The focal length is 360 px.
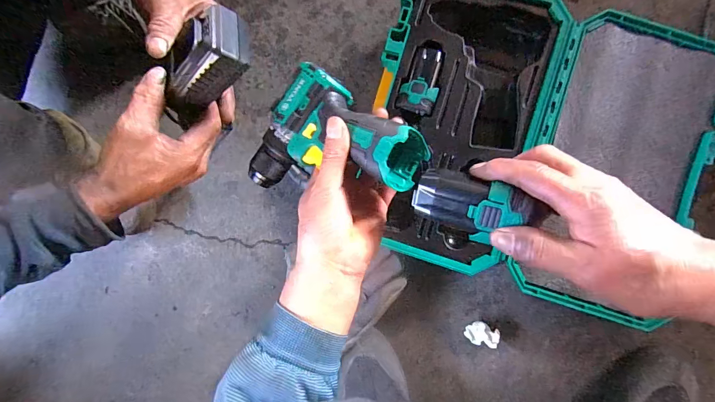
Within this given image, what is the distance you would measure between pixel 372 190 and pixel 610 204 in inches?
7.62

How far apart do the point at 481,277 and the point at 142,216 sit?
1.724 feet

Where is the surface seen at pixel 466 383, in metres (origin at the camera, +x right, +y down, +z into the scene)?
(0.160, 0.269, 0.536)

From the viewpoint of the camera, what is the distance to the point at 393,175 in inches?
13.31

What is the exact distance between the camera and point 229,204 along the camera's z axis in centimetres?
58.6

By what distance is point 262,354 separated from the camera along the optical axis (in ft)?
0.995

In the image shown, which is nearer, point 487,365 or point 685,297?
point 685,297

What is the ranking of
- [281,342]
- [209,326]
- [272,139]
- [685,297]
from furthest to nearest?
[209,326]
[272,139]
[281,342]
[685,297]

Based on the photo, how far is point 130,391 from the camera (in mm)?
609

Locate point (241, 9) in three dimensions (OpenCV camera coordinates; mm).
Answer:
(-186, -306, 581)

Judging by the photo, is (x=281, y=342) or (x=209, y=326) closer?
(x=281, y=342)

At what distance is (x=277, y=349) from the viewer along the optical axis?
0.302 m

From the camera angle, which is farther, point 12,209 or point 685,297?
point 12,209

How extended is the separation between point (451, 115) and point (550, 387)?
40.3cm

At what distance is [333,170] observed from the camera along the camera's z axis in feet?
1.051

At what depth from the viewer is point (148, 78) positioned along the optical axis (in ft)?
1.094

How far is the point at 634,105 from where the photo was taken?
486mm

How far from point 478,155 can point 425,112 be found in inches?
3.64

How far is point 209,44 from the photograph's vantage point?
0.303m

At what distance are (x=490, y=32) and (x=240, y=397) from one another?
0.525 metres

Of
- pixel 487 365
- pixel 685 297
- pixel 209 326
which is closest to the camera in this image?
pixel 685 297

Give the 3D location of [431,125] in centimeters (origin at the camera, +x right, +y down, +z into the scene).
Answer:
(10.1, -10.3, 49.6)

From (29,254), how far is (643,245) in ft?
1.514
